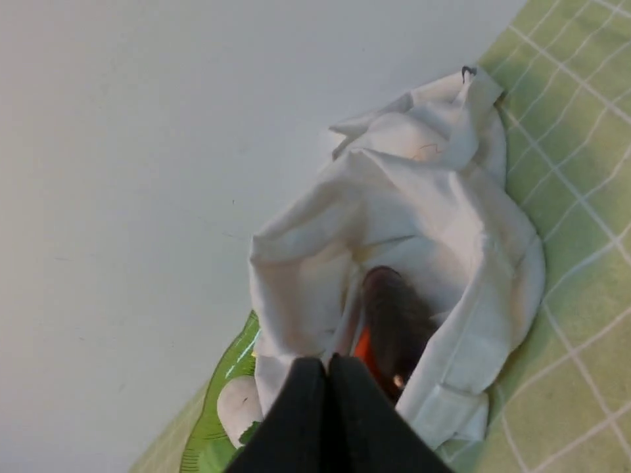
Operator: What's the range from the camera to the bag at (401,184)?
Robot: Roughly 402mm
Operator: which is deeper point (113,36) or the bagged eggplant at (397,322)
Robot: Point (113,36)
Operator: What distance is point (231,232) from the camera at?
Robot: Roughly 601mm
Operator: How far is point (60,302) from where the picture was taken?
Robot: Roughly 616mm
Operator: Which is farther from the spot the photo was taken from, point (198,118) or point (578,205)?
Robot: Point (198,118)
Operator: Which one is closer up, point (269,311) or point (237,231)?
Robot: Point (269,311)
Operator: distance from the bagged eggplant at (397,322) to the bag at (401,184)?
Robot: Roughly 93mm
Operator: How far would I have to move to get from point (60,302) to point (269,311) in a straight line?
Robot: Roughly 314mm
